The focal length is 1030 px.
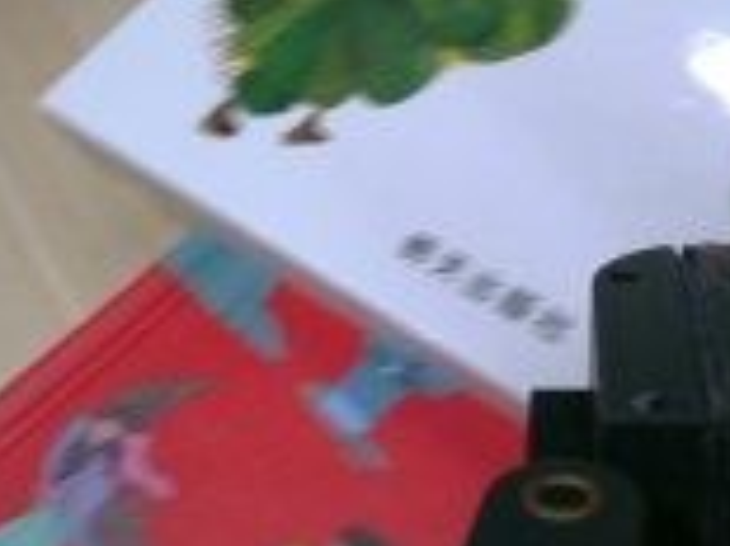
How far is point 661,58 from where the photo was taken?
132 millimetres

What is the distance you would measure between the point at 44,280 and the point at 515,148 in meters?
0.091

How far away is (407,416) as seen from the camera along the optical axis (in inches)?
5.32

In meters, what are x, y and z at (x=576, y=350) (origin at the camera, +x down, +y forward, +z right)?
(0.009, 0.115, 0.024)

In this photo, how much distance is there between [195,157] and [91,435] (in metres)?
0.041

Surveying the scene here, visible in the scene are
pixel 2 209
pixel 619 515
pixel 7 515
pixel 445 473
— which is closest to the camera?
pixel 619 515

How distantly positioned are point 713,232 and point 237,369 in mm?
69

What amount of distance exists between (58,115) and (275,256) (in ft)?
0.155

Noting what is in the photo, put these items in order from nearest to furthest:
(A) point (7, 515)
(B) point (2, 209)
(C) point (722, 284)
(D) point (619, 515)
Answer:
(D) point (619, 515)
(C) point (722, 284)
(A) point (7, 515)
(B) point (2, 209)

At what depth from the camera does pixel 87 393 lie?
15.6 cm

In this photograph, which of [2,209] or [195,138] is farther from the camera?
[2,209]

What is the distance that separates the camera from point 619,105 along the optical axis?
0.429 ft

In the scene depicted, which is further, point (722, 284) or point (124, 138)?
point (124, 138)

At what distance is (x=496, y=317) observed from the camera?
12.2 cm

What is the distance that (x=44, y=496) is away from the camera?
0.149 meters

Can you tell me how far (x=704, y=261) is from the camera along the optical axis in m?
0.090

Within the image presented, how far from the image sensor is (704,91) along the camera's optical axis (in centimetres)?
12.7

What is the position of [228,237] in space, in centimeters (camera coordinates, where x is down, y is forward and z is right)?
(-0.5, 15.6, -1.9)

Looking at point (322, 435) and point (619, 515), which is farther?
point (322, 435)

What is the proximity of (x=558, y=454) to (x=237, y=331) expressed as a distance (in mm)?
80

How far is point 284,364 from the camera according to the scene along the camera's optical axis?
14.6 cm

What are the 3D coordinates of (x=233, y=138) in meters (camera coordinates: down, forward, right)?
(-0.019, 0.151, -0.018)
